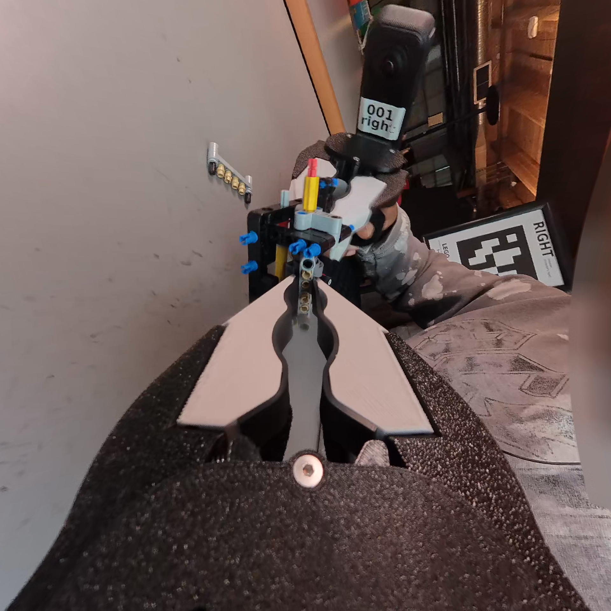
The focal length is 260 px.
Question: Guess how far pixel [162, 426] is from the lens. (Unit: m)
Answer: Approx. 0.06 m

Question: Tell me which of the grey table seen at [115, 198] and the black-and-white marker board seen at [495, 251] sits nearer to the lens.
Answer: The grey table

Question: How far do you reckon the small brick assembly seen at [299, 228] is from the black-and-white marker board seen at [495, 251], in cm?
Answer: Approx. 75 cm

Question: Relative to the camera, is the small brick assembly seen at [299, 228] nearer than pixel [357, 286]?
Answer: Yes

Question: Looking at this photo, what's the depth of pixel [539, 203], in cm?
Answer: Approx. 65 cm

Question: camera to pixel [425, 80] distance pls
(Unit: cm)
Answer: Approx. 457 cm

